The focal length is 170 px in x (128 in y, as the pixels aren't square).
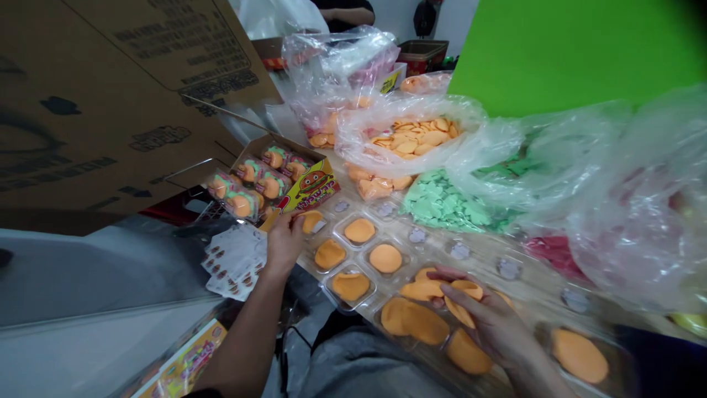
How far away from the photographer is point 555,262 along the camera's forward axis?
303 millimetres

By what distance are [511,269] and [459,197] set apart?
18.8 centimetres

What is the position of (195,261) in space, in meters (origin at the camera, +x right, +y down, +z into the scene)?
(-0.673, 0.352, 0.720)

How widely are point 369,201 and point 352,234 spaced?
10.3cm

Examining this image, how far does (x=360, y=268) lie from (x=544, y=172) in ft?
1.34

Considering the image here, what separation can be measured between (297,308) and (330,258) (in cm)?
80.0

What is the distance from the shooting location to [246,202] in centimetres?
31.7

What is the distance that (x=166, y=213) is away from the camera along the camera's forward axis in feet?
3.47

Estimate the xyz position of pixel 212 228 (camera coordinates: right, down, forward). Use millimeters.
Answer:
(-822, 235, 980)

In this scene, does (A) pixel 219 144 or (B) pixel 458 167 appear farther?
(A) pixel 219 144

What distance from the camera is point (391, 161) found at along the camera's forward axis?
0.35 metres

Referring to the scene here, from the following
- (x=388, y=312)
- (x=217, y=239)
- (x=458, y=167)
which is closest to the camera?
(x=388, y=312)

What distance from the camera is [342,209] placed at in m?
0.43

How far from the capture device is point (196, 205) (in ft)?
4.11

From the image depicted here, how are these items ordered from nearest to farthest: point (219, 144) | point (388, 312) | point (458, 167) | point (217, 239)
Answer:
point (388, 312) → point (458, 167) → point (219, 144) → point (217, 239)

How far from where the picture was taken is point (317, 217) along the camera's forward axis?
356mm

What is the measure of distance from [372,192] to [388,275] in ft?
0.72

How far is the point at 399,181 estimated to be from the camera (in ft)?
1.38

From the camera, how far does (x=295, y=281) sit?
935mm

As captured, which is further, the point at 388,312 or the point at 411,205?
the point at 411,205

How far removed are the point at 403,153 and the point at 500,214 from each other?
27.2 centimetres

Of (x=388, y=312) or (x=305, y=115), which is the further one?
(x=305, y=115)

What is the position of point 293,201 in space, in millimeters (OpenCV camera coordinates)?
(-130, 11, 354)
